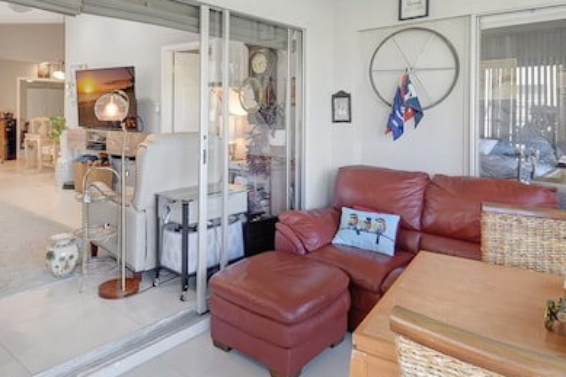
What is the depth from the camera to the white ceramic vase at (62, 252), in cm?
335.6
